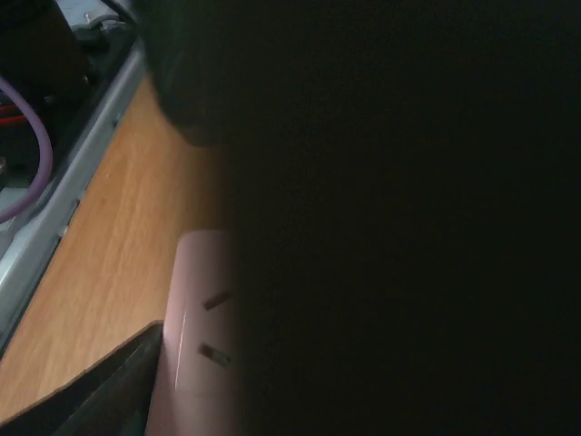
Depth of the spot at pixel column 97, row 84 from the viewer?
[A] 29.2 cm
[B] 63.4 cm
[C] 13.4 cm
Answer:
[A] 29.2 cm
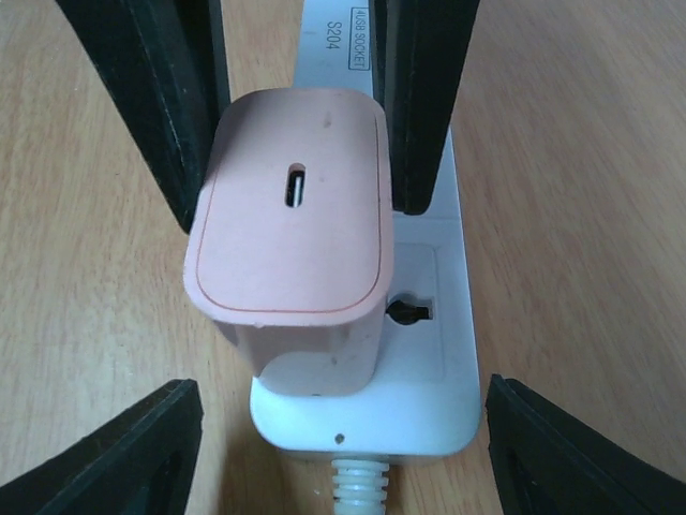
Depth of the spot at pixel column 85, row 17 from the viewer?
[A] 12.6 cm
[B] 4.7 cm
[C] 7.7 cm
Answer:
[B] 4.7 cm
